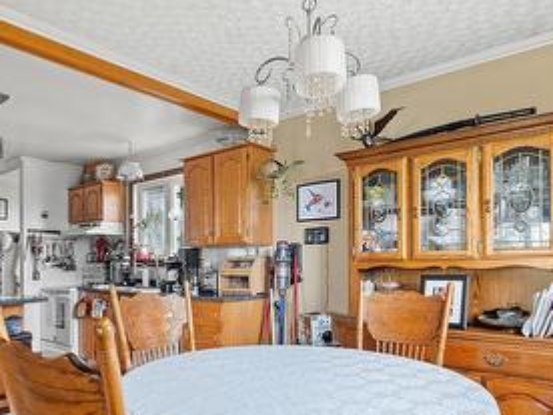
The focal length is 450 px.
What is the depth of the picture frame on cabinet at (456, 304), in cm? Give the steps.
Edges: (451, 273), (451, 327)
Actual span ≈ 33.1 cm
Span in the image = 327 - 273 = 54 px
Depth = focal length * actual span / span in the image = 450 * 33.1 / 54 = 275.8 cm
